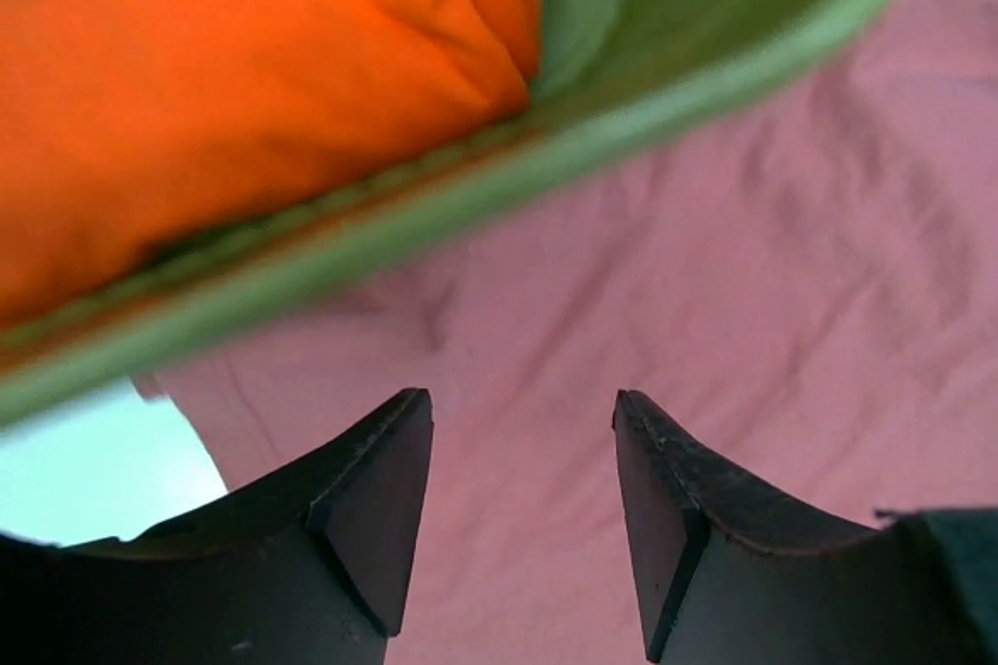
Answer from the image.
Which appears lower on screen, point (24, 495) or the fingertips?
point (24, 495)

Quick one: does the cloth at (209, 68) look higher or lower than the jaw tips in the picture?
higher

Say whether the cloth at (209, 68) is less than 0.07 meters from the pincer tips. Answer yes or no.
no

